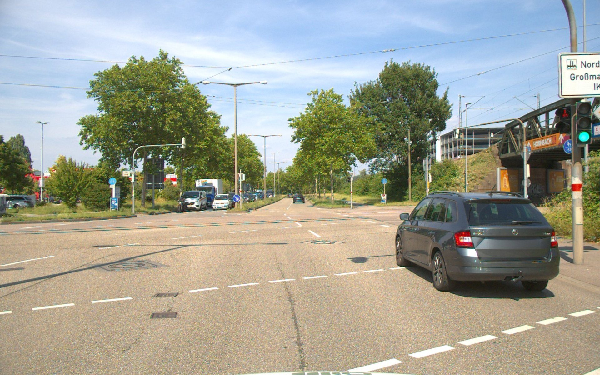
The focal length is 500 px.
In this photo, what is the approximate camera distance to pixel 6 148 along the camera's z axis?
50.1m

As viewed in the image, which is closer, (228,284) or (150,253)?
(228,284)

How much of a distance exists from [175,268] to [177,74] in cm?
3952

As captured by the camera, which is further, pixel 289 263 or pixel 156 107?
pixel 156 107

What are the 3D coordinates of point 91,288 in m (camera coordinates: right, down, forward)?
(-3.32, 1.54, 7.85)

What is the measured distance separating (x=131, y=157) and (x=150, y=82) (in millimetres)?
8985

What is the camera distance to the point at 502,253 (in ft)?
22.1

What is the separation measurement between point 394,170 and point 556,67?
55.1m

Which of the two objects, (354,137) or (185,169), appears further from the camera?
(185,169)

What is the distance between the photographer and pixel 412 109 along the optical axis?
61.9 m

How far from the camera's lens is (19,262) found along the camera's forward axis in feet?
34.8

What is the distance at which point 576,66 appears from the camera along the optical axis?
1008 cm

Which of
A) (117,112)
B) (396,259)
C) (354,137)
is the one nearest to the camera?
(396,259)

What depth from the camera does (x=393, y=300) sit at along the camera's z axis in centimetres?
699

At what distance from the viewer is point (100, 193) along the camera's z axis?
55.4 m

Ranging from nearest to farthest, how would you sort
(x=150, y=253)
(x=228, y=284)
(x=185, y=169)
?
(x=228, y=284) → (x=150, y=253) → (x=185, y=169)

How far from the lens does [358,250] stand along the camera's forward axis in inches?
501

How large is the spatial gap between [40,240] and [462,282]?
1391 cm

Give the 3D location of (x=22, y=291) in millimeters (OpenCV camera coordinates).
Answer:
(-4190, 1518, 7485)

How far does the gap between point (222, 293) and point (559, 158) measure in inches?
2492

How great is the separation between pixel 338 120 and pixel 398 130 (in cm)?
825

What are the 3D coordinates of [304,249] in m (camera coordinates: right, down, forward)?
(0.00, 1.58, 12.75)

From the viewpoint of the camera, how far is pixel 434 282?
27.3ft
